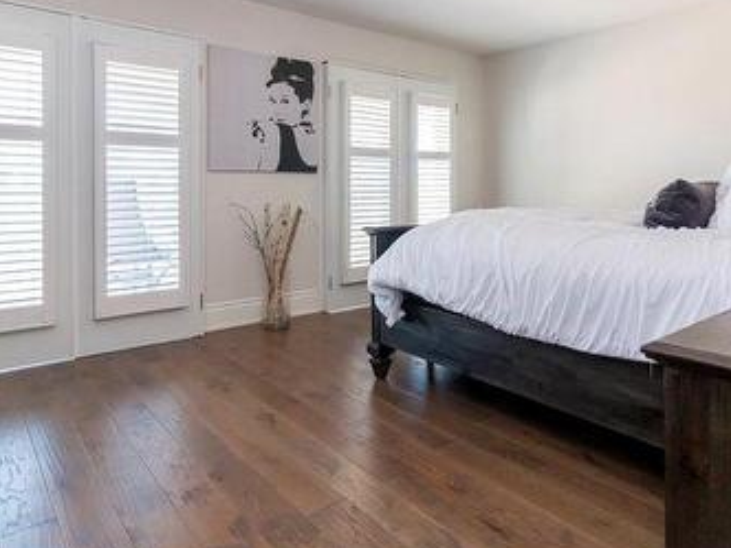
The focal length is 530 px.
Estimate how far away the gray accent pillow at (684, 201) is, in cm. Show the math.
Edge pixels: (647, 204), (716, 204)
True span ≈ 30.9 cm
Span in the image = 716 - 647 = 69 px
Distance from the camera = focal length · true span / span in the image = 530 · 30.9 / 69 = 237.3 cm
